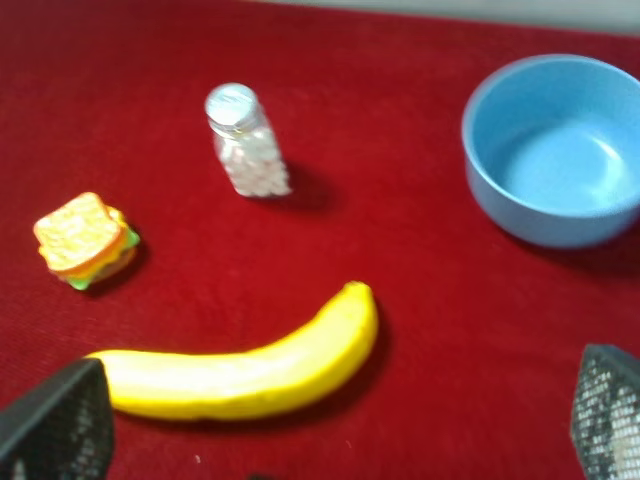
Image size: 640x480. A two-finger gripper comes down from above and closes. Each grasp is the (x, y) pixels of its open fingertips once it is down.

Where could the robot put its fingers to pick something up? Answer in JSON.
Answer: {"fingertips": [[200, 114], [291, 158]]}

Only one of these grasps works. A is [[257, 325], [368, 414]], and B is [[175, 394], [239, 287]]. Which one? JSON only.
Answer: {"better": "A", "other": "finger_hits_object"}

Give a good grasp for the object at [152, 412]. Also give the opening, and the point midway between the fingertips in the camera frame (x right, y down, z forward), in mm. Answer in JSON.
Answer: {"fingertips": [[243, 345], [261, 440]], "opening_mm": 58, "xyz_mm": [-39, 86, 355]}

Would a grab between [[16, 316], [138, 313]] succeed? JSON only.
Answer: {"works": false, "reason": "misses"}

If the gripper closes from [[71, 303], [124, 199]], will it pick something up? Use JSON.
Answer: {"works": true}

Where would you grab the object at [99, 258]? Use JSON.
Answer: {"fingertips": [[43, 281], [141, 215]]}

